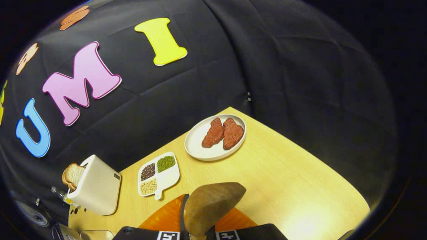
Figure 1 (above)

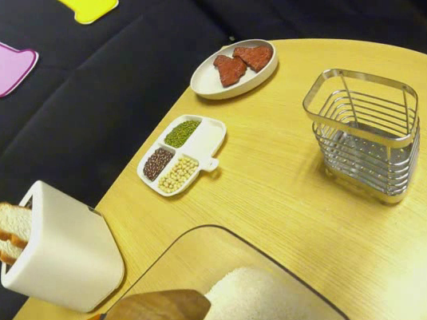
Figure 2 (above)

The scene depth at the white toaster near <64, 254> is 25.5 centimeters.
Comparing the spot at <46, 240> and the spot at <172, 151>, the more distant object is the spot at <172, 151>.
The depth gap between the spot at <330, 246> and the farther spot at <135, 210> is 19.2 centimeters.
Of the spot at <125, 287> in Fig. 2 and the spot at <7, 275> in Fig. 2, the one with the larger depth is the spot at <125, 287> in Fig. 2.
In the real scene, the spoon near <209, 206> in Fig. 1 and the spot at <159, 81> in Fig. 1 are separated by 57.5 centimeters, point to point.
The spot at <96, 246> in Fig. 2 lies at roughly 30.9 centimeters from the camera.
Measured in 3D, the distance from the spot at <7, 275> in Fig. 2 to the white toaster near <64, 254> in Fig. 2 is 9.5 centimeters.
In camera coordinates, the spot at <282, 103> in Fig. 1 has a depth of 68.0 centimeters.
